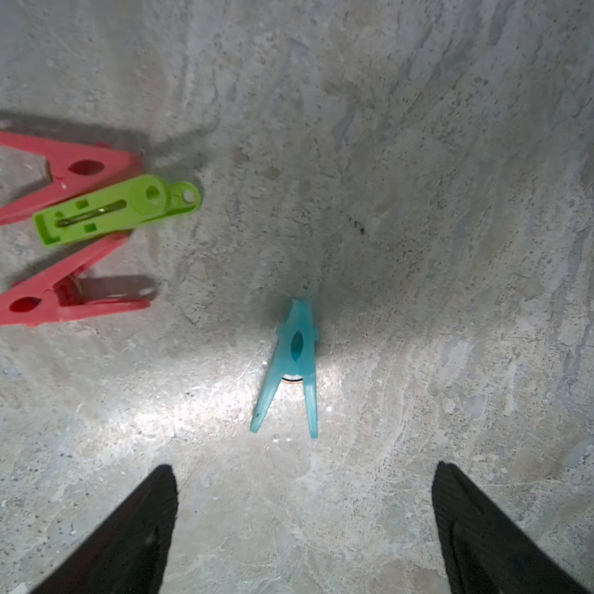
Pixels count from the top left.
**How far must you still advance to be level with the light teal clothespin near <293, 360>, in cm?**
4.8 cm

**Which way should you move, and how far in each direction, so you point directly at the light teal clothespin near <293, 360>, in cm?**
0.1 cm left, 0.4 cm up

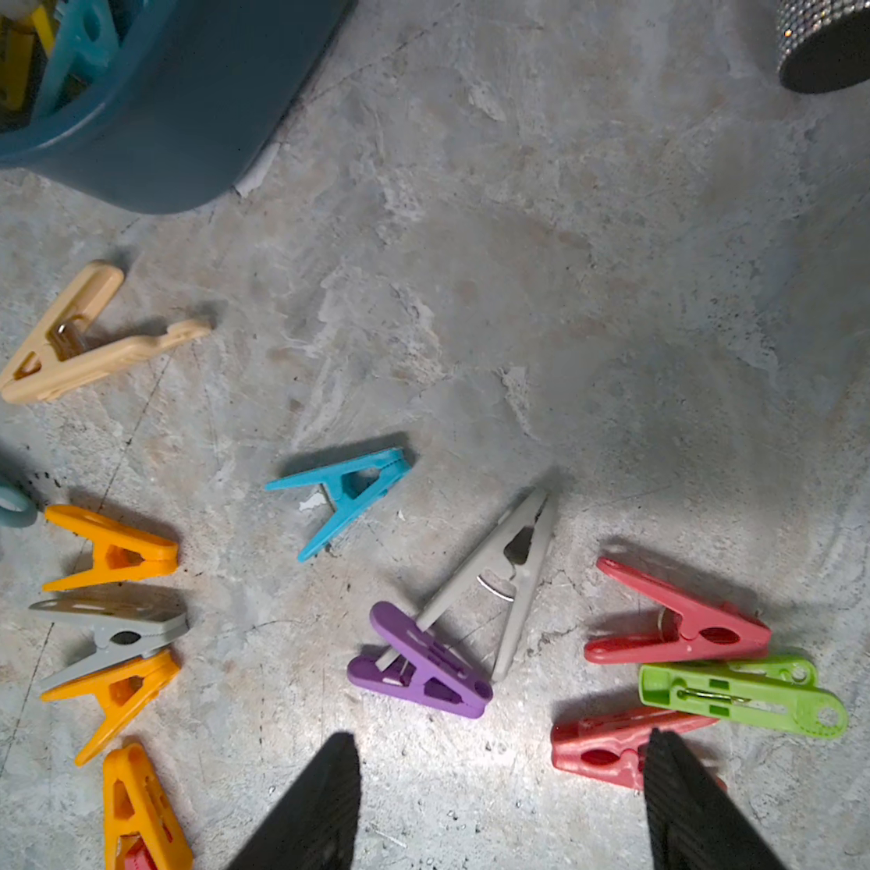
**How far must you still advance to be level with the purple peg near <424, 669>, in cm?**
6.2 cm

